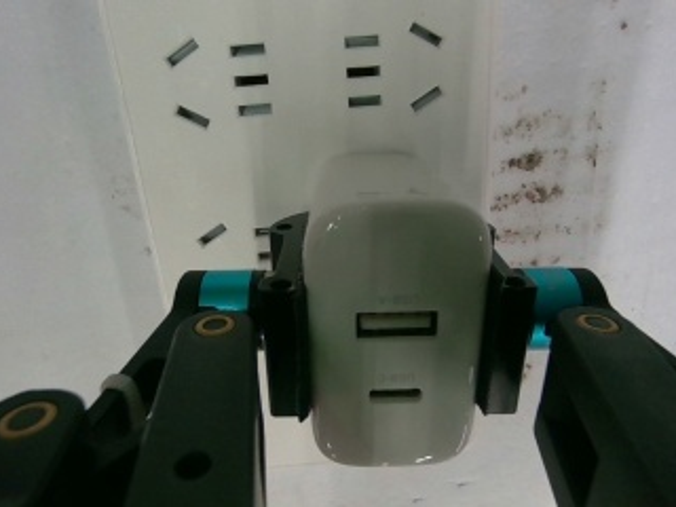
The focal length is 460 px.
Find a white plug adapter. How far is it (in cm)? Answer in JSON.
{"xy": [398, 248], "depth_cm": 7.8}
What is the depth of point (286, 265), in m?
0.086
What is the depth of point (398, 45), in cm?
10.1
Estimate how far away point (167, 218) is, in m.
0.112
